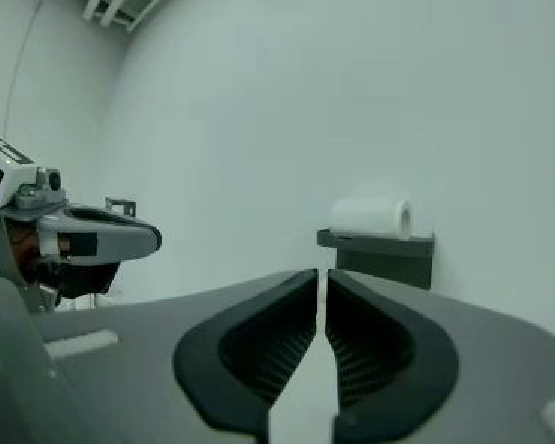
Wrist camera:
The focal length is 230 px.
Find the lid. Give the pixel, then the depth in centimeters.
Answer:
The camera can't see the lid from here.
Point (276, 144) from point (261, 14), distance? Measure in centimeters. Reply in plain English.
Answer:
It's about 44.4 centimetres.
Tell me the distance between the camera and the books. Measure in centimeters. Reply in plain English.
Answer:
I'd need a view that shows the books, and this one doesn't.
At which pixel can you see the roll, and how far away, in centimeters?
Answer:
(370, 219), 27.3 centimetres
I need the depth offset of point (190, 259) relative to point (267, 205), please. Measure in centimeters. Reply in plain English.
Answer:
18.7 centimetres.
